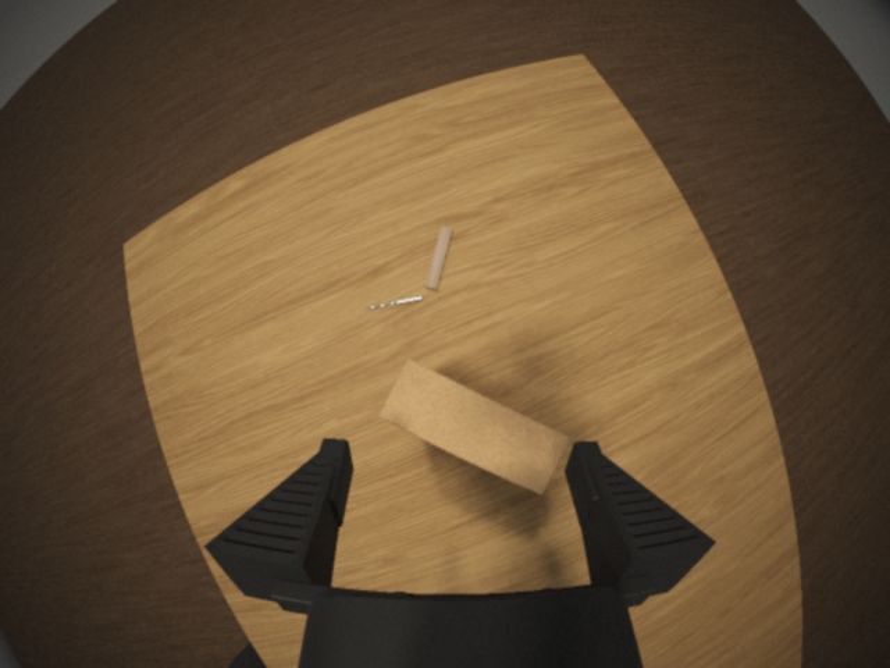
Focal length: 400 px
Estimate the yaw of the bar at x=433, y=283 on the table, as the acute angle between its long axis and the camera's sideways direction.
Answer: 76°
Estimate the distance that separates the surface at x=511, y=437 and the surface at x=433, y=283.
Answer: 231 mm
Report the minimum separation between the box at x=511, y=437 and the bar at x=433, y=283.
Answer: 85 mm
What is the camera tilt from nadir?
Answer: 8°
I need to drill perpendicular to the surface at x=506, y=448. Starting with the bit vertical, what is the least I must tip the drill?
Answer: 0°
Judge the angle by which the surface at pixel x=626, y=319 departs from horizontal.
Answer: 0°
